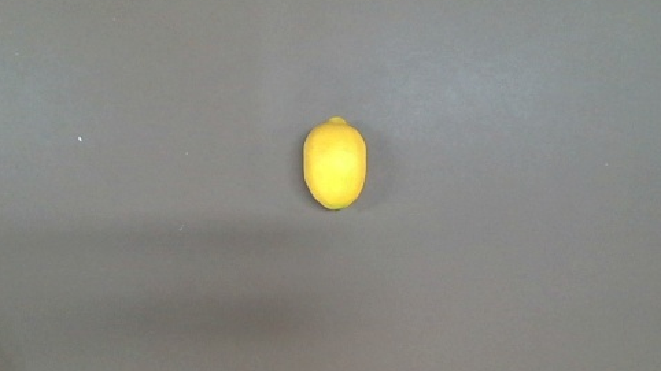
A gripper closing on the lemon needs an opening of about 6 cm.
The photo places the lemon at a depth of 51 cm.
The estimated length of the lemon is 9 cm.
